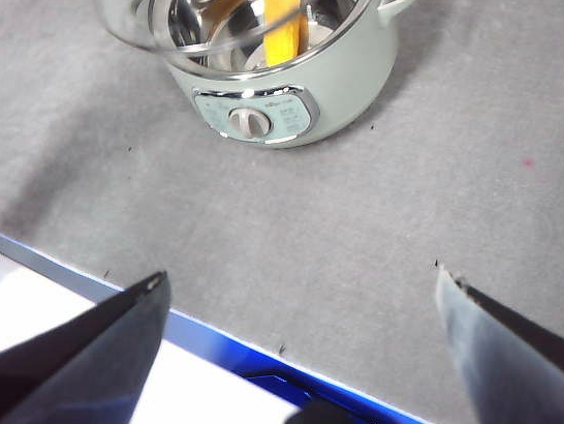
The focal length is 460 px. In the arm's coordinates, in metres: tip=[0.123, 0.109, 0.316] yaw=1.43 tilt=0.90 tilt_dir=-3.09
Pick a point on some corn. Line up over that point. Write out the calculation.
Corn: at (279, 13)
Going straight down, the gripper lands at: (396, 407)
Offset right in the image ≈ -0.087 m
Offset up in the image ≈ 0.368 m
Image right, in the arm's axes = (cos(yaw), sin(yaw)) = (cos(1.43), sin(1.43)) = (0.140, 0.990)
Image up, in the arm's axes = (-sin(yaw), cos(yaw)) = (-0.990, 0.140)
Move = offset right × image right + offset up × image up = -0.087 × (0.140, 0.990) + 0.368 × (-0.990, 0.140) = (-0.377, -0.035) m
Goal = tip + move = (0.123, 0.109) + (-0.377, -0.035) = (-0.254, 0.074) m
Length of the move = √((-0.377)² + (-0.035)²) = 0.379 m
Lined up to begin with (within 0.02 m)? 0.379 ≥ 0.02, so no
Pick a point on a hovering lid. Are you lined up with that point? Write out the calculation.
Hovering lid: at (181, 11)
Going straight down, the gripper lands at: (396, 407)
Offset right in the image ≈ -0.187 m
Offset up in the image ≈ 0.368 m
Image right, in the arm's axes = (cos(yaw), sin(yaw)) = (cos(1.43), sin(1.43)) = (0.140, 0.990)
Image up, in the arm's axes = (-sin(yaw), cos(yaw)) = (-0.990, 0.140)
Move = offset right × image right + offset up × image up = -0.187 × (0.140, 0.990) + 0.368 × (-0.990, 0.140) = (-0.390, -0.134) m
Goal = tip + move = (0.123, 0.109) + (-0.390, -0.134) = (-0.267, -0.025) m
Length of the move = √((-0.390)² + (-0.134)²) = 0.412 m
Lined up (within 0.02 m)? 0.412 ≥ 0.02, so no
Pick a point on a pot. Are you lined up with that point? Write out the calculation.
Pot: at (324, 81)
Going straight down, the gripper lands at: (396, 407)
Offset right in the image ≈ -0.037 m
Offset up in the image ≈ 0.259 m
Image right, in the arm's axes = (cos(yaw), sin(yaw)) = (cos(1.43), sin(1.43)) = (0.140, 0.990)
Image up, in the arm's axes = (-sin(yaw), cos(yaw)) = (-0.990, 0.140)
Move = offset right × image right + offset up × image up = -0.037 × (0.140, 0.990) + 0.259 × (-0.990, 0.140) = (-0.262, 0.000) m
Goal = tip + move = (0.123, 0.109) + (-0.262, 0.000) = (-0.139, 0.109) m
Length of the move = √((-0.262)² + 0.000²) = 0.262 m
Lined up (within 0.02 m)? 0.262 ≥ 0.02, so no
